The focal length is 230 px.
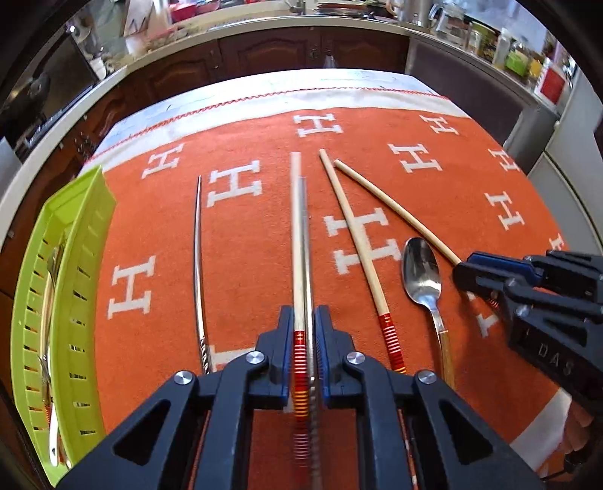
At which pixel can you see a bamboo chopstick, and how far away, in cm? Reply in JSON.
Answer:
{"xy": [297, 241], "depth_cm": 14.7}

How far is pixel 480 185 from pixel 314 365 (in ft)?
0.763

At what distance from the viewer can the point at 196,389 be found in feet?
0.209

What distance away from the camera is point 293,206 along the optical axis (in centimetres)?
16.3

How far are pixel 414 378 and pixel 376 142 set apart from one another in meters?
0.213

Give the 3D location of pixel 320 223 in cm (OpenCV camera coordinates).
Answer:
(1.4, -2.2, 15.8)

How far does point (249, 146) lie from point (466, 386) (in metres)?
0.266

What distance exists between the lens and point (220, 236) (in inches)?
6.14

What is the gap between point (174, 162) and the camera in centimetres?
20.3

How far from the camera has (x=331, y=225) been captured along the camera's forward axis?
157 mm

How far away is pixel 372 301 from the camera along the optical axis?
131mm

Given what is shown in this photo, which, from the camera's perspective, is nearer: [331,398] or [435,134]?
[331,398]

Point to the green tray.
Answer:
[81, 225]

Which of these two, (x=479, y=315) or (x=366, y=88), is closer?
(x=479, y=315)

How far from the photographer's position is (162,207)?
0.173 meters

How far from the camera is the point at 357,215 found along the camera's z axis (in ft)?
0.528

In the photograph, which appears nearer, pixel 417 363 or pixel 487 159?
pixel 417 363

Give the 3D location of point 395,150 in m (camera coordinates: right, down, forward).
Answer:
(0.094, -0.104, 0.199)

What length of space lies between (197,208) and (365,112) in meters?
0.223
